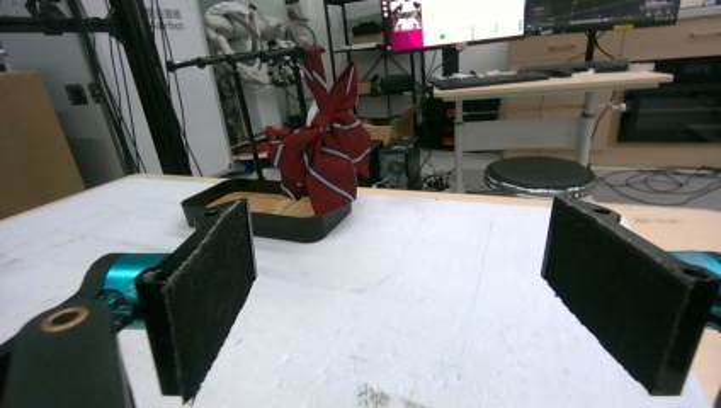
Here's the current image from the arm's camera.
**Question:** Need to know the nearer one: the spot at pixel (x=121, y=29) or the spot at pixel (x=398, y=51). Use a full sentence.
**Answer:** Of the spot at pixel (x=121, y=29) and the spot at pixel (x=398, y=51), the lower depth value goes to the spot at pixel (x=121, y=29).

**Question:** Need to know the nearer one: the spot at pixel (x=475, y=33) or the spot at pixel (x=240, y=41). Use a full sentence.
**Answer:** Of the spot at pixel (x=475, y=33) and the spot at pixel (x=240, y=41), the lower depth value goes to the spot at pixel (x=475, y=33).

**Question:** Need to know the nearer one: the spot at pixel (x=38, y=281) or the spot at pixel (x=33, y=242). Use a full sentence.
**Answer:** Of the spot at pixel (x=38, y=281) and the spot at pixel (x=33, y=242), the lower depth value goes to the spot at pixel (x=38, y=281).

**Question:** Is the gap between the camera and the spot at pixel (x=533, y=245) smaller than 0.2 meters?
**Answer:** no

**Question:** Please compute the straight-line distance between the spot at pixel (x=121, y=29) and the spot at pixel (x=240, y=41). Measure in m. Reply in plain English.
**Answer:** Straight-line distance, the spot at pixel (x=121, y=29) to the spot at pixel (x=240, y=41): 1.75 meters.

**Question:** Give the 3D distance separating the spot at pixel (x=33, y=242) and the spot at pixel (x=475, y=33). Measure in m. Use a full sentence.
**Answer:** A string stretched from the spot at pixel (x=33, y=242) to the spot at pixel (x=475, y=33) would measure 1.71 meters.

